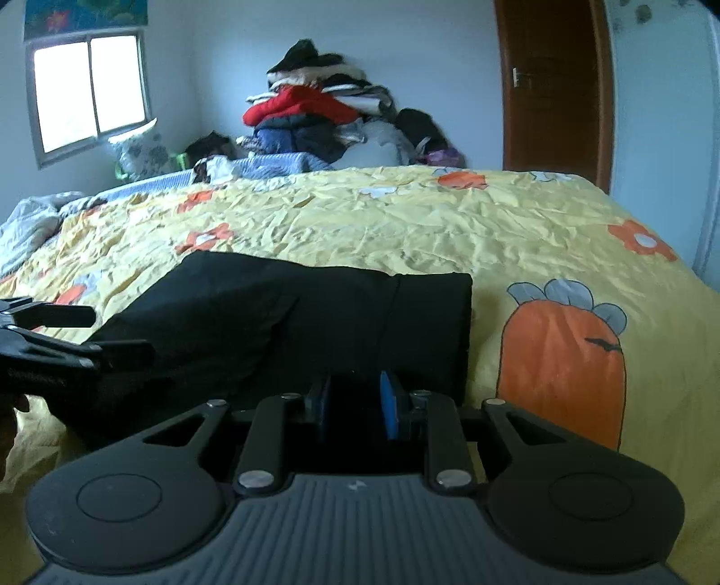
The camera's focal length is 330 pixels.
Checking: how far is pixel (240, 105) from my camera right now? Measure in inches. Around 96.8 inches.
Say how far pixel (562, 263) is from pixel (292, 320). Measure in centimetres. 25.0 centimetres
